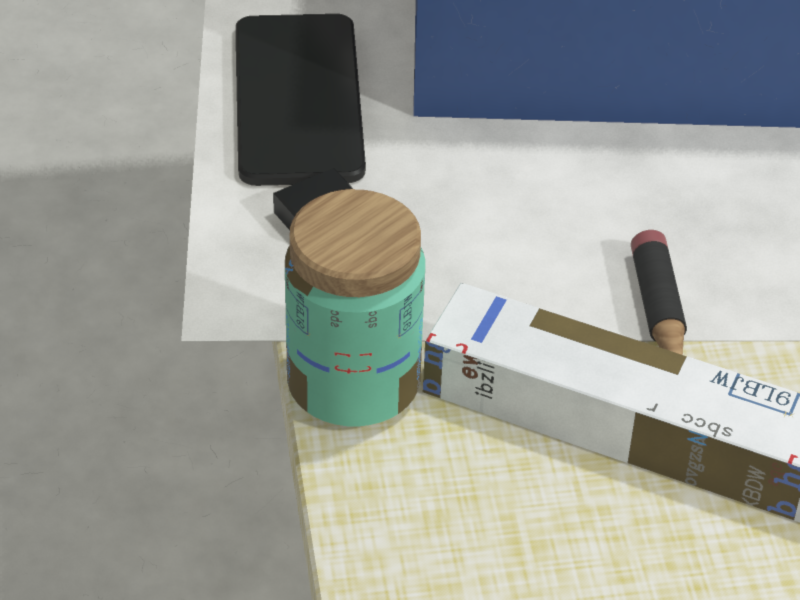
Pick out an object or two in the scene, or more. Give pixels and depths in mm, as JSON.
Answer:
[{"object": "phone", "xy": [297, 99], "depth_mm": 1146}, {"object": "jar", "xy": [354, 307], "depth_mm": 924}]

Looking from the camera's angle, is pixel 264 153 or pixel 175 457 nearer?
pixel 264 153

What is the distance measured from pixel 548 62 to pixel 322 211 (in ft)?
0.763

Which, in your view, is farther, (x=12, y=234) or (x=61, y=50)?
(x=61, y=50)

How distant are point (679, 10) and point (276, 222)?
9.54 inches

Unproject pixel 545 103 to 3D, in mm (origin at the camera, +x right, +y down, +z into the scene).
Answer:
(81, -109, 1142)

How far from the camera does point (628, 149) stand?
113.5 cm

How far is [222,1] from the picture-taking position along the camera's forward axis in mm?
1221

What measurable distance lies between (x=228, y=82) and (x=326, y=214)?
0.824 feet

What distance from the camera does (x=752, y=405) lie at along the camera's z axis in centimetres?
95.1

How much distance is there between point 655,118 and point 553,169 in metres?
0.071

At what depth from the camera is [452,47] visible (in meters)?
1.116

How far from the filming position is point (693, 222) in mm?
1094

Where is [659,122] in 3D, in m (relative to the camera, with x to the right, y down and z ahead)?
(0.145, -0.099, 1.151)

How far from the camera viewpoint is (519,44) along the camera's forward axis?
1113 millimetres

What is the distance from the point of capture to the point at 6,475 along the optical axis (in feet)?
5.764

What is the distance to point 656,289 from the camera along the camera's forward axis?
3.386 ft

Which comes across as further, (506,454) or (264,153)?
(264,153)
